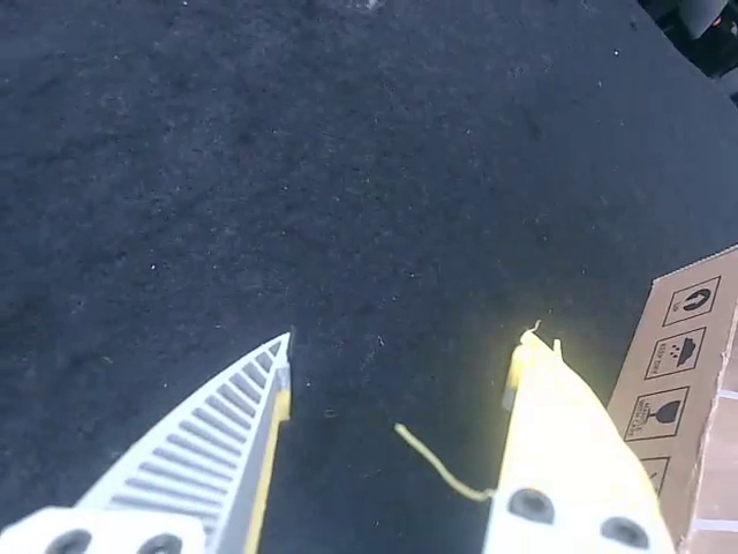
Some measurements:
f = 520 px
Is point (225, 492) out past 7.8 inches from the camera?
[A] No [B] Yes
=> [A]
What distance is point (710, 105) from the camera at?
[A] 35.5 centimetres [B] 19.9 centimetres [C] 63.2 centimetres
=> [A]
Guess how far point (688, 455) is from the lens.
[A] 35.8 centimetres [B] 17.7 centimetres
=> [B]
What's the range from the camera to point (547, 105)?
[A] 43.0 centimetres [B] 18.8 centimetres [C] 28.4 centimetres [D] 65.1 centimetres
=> [C]
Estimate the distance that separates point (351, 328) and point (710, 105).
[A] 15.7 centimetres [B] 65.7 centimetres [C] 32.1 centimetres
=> [C]
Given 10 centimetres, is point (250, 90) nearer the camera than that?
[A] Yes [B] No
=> [B]
